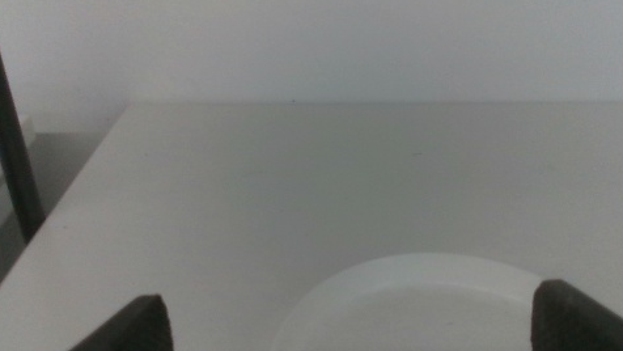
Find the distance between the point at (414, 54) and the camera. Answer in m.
Depth: 0.610 m.
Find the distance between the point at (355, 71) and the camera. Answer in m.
Depth: 0.624 m.
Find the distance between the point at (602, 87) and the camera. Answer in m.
Depth: 0.614 m.
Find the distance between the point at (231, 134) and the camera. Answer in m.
Depth: 0.576 m.
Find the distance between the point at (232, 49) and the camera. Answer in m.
Depth: 0.620 m.
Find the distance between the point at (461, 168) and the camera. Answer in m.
Depth: 0.501 m.
